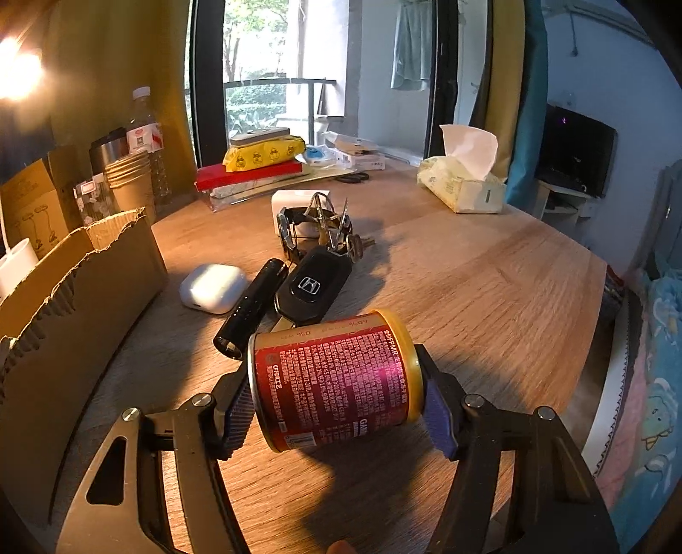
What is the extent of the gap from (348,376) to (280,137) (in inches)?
16.29

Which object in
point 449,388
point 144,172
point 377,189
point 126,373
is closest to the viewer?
point 449,388

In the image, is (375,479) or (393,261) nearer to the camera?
(375,479)

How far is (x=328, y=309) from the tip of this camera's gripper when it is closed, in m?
0.047

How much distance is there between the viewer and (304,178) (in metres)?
0.412

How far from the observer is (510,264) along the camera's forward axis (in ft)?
0.753

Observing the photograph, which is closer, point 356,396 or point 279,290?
point 356,396

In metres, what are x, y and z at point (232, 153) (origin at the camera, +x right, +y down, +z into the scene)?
(-0.172, -0.205, 0.373)

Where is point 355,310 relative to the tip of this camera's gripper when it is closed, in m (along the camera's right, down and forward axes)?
(0.012, -0.014, 0.056)

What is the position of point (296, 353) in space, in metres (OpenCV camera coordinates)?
(-0.015, 0.027, 0.092)

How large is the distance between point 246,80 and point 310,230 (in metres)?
2.307

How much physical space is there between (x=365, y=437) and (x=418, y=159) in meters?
2.120

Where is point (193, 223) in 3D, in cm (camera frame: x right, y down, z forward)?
(-19.5, -7.5, 31.3)

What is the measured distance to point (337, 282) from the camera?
180 mm

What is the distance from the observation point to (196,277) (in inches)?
7.23

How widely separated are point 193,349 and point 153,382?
3.7 cm

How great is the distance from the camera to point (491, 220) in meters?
0.312

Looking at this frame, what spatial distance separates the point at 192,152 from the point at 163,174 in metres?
0.077

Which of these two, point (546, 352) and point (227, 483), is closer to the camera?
point (227, 483)

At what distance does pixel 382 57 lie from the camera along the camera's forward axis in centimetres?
163.4

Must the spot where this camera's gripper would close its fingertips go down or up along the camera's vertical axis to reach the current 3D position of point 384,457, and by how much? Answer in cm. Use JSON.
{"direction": "down", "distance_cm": 4.9}

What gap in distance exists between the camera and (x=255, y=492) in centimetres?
8.6

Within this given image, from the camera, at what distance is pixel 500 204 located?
0.319m

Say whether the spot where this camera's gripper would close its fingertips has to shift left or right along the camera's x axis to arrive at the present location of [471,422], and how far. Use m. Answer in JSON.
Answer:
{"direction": "right", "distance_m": 0.041}

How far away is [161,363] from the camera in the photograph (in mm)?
140

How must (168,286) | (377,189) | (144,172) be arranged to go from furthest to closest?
(377,189) > (144,172) > (168,286)

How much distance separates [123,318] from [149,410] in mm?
73
